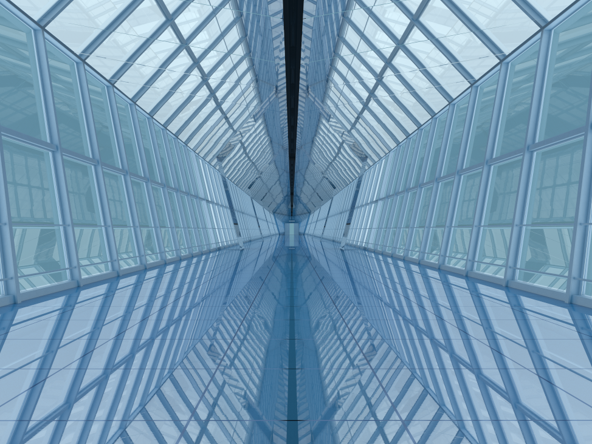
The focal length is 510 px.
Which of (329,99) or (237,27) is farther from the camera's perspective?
(329,99)

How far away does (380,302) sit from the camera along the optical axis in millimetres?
7093

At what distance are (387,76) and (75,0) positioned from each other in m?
6.21

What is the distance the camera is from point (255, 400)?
10.3ft

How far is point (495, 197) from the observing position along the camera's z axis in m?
28.6

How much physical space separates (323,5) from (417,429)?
490 cm

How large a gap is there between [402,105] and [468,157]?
666 inches

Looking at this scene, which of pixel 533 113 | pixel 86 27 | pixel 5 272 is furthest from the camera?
pixel 533 113

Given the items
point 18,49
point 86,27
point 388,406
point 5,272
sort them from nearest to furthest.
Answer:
point 388,406, point 5,272, point 86,27, point 18,49

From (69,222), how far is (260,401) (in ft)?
22.7

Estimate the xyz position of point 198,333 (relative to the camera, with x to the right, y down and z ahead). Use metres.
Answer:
(-0.86, 0.92, 5.03)

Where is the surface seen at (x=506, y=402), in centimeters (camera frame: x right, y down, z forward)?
(110, 89, 313)

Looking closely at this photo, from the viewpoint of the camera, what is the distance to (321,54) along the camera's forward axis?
8.13 meters

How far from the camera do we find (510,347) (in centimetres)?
446

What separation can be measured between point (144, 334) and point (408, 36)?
19.2ft

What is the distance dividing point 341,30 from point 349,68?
2130 mm

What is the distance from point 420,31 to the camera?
791cm

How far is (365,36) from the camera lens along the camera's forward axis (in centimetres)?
760

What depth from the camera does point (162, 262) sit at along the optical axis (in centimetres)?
1471

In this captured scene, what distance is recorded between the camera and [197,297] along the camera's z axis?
751 cm

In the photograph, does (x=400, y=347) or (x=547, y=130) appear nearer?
(x=400, y=347)

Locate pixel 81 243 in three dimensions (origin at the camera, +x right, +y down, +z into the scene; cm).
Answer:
(-1097, 98, 2782)

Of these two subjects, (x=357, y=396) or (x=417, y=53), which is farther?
(x=417, y=53)
